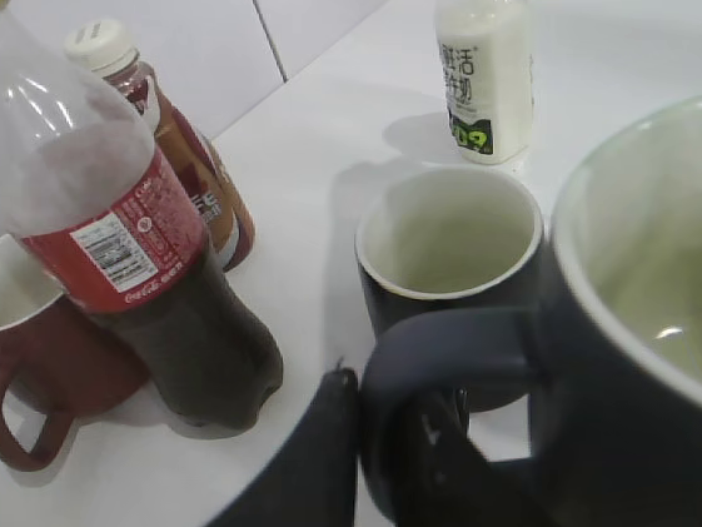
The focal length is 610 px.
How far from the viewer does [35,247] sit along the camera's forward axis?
0.217 m

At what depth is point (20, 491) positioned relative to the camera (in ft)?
1.079

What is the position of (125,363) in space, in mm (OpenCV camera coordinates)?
(-121, 54, 336)

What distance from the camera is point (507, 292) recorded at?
25.3 cm

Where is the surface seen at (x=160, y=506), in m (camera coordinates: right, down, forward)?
(-0.091, 0.117, 0.302)

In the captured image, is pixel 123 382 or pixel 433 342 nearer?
pixel 433 342

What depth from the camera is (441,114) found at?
0.470m

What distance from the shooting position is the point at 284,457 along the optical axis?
0.286ft

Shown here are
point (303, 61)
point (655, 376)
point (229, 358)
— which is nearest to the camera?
point (655, 376)

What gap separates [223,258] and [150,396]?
9.5 centimetres

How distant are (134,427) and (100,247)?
0.155m

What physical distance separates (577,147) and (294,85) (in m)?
0.263

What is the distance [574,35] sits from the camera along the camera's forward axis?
1.631 feet

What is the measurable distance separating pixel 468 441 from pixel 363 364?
241 mm

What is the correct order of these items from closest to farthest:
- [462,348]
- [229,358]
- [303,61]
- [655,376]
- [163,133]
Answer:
[655,376] → [462,348] → [229,358] → [163,133] → [303,61]

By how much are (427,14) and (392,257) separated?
370mm

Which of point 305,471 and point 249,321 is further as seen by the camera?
point 249,321

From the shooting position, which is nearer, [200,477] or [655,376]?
[655,376]

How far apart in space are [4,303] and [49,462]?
0.088 m

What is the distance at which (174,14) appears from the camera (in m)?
0.464

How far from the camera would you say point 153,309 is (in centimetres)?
24.6

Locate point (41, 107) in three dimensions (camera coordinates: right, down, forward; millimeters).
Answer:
(-98, -50, 198)

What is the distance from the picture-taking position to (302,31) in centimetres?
56.3
